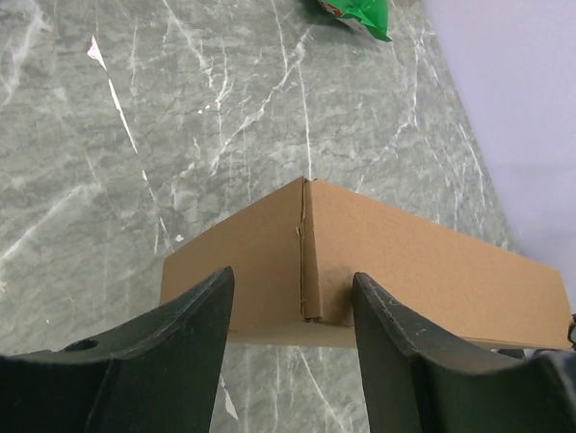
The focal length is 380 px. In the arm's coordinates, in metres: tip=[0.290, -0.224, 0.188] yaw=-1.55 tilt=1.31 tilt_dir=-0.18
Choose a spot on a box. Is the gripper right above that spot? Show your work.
Box: pixel (296, 246)
Spot straight below the gripper: (278, 283)
Gap right in the picture ≈ 0.003 m
Gap up in the picture ≈ 0.015 m
Picture right, in the arm's axes = (cos(yaw), sin(yaw)) = (cos(-1.55), sin(-1.55)) = (0.021, -1.000)
Picture up, in the arm's axes = (-sin(yaw), cos(yaw)) = (1.000, 0.021)
Move = gap right · picture right + gap up · picture up = 0.003 · (0.021, -1.000) + 0.015 · (1.000, 0.021) = (0.015, -0.003) m
Goal = tip + move = (0.290, -0.224) + (0.015, -0.003) = (0.305, -0.227) m
Distance to move = √(0.015² + (-0.003)²) = 0.015 m
Lined up (within 0.02 m)? 0.015 < 0.02, so yes
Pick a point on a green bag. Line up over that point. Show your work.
Green bag: pixel (362, 14)
Spot straight below the gripper: (278, 283)
Gap right in the picture ≈ 0.172 m
Gap up in the picture ≈ 0.384 m
Picture right, in the arm's axes = (cos(yaw), sin(yaw)) = (cos(-1.55), sin(-1.55)) = (0.021, -1.000)
Picture up, in the arm's axes = (-sin(yaw), cos(yaw)) = (1.000, 0.021)
Move = gap right · picture right + gap up · picture up = 0.172 · (0.021, -1.000) + 0.384 · (1.000, 0.021) = (0.388, -0.164) m
Goal = tip + move = (0.290, -0.224) + (0.388, -0.164) = (0.678, -0.388) m
Distance to move = √(0.388² + (-0.164)²) = 0.421 m
Already lined up (within 0.02 m)? 0.421 ≥ 0.02, so no
